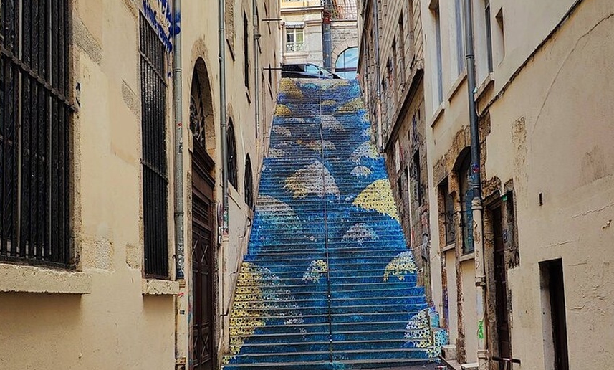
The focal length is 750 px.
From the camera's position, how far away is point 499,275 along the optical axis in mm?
8475

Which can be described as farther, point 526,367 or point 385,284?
point 385,284

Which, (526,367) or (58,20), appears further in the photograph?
(526,367)

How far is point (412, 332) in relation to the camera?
11.8m

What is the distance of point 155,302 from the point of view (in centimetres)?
667

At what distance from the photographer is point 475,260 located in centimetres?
885

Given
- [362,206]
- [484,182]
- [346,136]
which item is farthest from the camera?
[346,136]

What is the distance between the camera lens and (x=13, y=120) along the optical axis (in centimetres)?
385

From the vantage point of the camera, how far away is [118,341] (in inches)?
216

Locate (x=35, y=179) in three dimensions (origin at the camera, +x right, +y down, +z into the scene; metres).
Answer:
(-1.50, -0.03, 4.18)

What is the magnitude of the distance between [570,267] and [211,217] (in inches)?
244

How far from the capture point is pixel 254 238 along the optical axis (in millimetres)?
15468

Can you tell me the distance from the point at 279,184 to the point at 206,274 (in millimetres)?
7476

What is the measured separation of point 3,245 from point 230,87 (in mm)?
9141

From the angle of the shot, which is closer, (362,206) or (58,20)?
(58,20)

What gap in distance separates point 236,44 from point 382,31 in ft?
22.3

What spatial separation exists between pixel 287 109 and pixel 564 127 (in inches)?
753

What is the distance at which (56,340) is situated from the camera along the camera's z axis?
14.0ft

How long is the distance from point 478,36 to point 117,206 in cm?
504

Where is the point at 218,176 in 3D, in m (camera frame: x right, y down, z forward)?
(-1.29, -0.12, 11.00)

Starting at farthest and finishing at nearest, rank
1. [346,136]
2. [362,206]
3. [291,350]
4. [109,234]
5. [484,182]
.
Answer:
1. [346,136]
2. [362,206]
3. [291,350]
4. [484,182]
5. [109,234]

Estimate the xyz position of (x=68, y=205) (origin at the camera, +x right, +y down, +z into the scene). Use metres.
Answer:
(-1.47, 0.13, 4.64)

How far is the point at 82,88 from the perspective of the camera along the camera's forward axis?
16.0 ft
